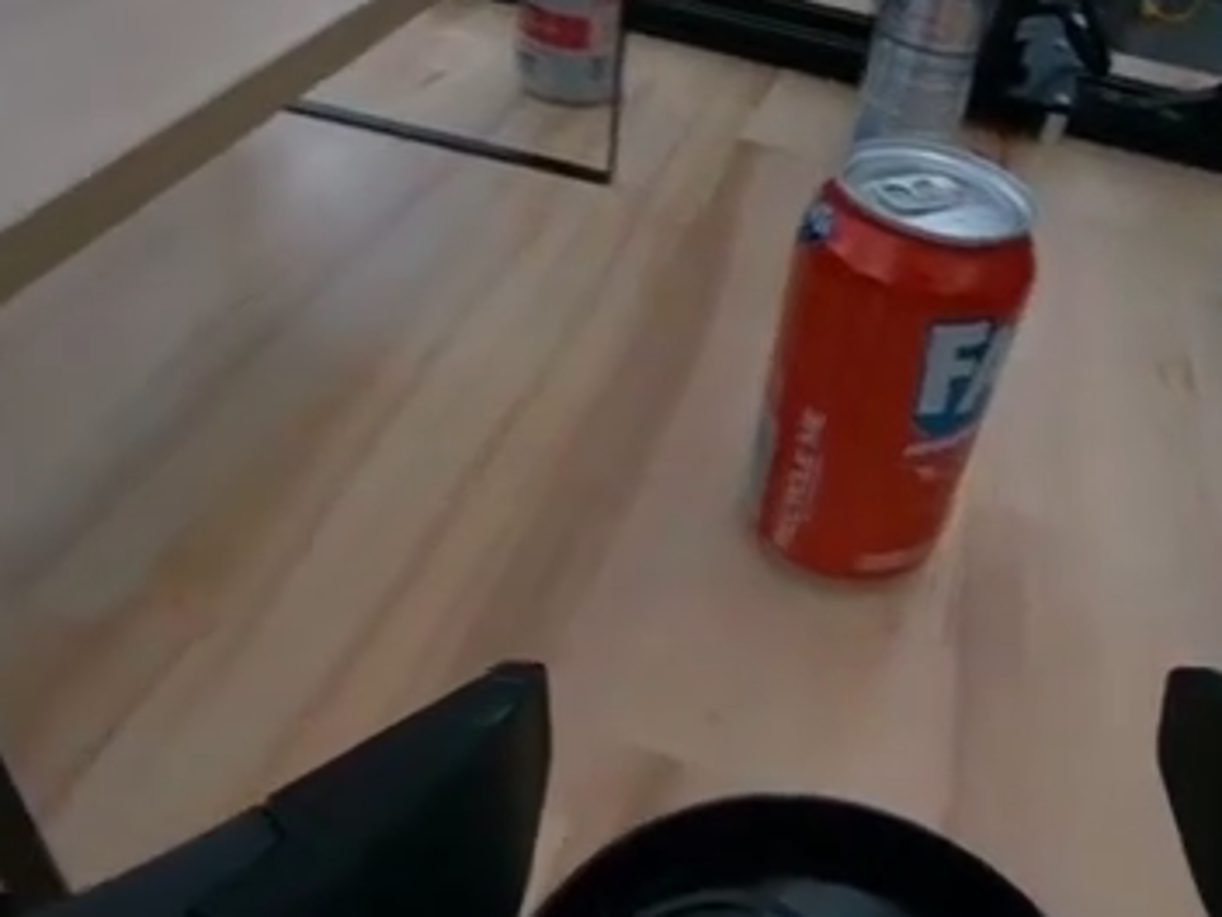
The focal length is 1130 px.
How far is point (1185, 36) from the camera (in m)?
3.979
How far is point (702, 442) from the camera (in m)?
0.400
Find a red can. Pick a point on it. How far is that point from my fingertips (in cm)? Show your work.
Where the fingertips would meet: at (868, 725), depth ≈ 11.0 cm
Red can: at (914, 241), depth ≈ 28.1 cm
Forward = object depth − fingertip depth = 28.1 − 11.0 = 17.1 cm
Right of the fingertips ≈ 2.8 cm
Down from the fingertips ≈ -9.1 cm
Distance = √(forward² + right² + down²) = √(17.1² + 2.8² + (-9.1)²) = 19.6 cm
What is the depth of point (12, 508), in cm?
32.5
